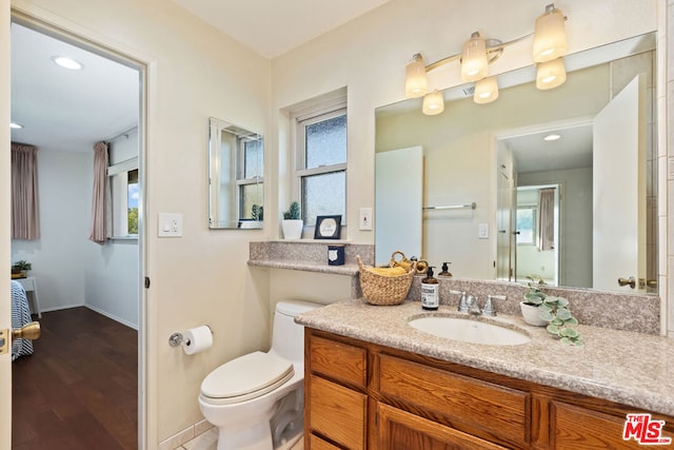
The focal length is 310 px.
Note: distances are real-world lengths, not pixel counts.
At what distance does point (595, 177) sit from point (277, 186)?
67.8 inches

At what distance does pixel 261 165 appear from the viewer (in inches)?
84.5

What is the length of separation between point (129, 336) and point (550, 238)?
417 cm

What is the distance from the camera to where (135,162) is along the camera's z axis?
3674 mm

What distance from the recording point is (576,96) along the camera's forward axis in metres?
1.22

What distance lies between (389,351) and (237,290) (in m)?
1.25

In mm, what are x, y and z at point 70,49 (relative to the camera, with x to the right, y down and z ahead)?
(-1744, -1149, 2016)

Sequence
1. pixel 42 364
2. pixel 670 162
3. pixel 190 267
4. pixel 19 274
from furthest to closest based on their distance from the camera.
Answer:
pixel 19 274
pixel 42 364
pixel 190 267
pixel 670 162

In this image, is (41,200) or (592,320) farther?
(41,200)

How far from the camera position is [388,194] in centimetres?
169

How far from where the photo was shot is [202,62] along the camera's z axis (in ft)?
5.95

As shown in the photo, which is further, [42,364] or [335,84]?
[42,364]

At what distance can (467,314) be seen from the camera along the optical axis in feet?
4.23

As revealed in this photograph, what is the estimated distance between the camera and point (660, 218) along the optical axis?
1050 millimetres

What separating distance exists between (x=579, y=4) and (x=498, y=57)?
1.00ft

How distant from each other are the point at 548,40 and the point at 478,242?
84cm

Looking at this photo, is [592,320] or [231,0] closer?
[592,320]

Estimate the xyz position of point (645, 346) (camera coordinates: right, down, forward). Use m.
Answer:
(0.94, 0.37, 0.94)

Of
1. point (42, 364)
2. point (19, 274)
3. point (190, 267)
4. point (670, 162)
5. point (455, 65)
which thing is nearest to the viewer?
point (670, 162)

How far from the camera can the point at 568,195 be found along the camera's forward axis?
1.24 meters

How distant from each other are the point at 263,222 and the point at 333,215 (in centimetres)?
51

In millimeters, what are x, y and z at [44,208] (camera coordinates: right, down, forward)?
(-4222, -243, 4457)

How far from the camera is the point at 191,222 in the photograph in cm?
174
